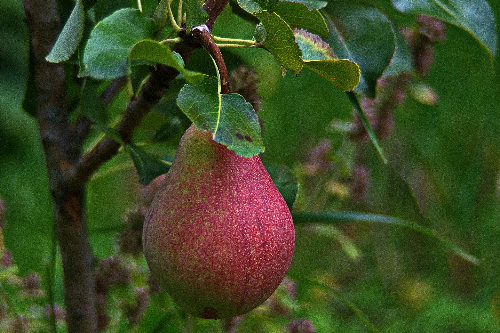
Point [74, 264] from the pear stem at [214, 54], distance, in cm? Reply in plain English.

Point [74, 264] and the pear stem at [214, 54] are 16.3 centimeters apart.

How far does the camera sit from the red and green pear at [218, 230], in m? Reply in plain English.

Measured from the camera, the red and green pear at [218, 230] is 0.280 meters away.

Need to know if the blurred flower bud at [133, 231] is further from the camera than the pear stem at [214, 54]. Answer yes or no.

yes

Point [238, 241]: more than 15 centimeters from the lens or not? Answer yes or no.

yes

